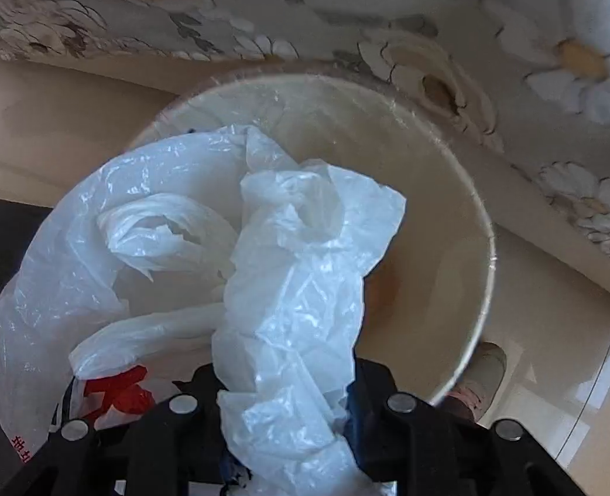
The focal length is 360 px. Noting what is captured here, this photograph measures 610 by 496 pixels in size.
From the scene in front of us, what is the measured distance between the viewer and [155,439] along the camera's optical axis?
0.06m

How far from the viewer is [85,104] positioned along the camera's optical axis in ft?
1.93

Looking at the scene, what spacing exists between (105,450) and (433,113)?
213 mm

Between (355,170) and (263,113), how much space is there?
0.331 feet

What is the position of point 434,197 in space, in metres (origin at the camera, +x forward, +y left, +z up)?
(0.230, -0.087, 0.034)

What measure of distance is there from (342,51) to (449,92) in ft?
0.22

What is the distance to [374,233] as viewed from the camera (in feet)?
0.33

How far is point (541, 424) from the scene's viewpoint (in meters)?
0.41

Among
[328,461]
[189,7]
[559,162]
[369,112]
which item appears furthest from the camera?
[369,112]

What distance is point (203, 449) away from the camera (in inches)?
2.60

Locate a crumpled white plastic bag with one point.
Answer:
(235,288)

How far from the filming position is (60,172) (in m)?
0.58

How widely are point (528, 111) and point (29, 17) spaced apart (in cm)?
36.6

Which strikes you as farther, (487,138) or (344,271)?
(487,138)

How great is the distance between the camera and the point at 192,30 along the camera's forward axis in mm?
190

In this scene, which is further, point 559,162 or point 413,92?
point 413,92

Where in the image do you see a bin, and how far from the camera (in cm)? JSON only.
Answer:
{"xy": [436, 257], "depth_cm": 25.7}

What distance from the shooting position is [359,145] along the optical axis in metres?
0.26

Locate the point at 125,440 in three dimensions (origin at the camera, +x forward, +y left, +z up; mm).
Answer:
(66, 40, -44)
